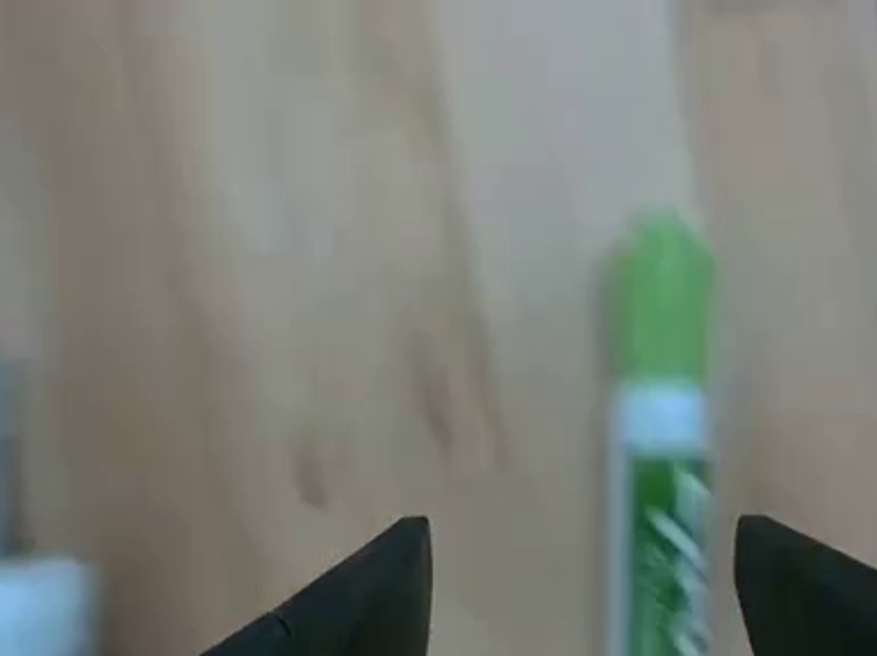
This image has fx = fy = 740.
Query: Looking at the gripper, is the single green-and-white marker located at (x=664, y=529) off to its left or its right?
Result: right
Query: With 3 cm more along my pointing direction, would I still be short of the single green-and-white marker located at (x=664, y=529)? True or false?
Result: false
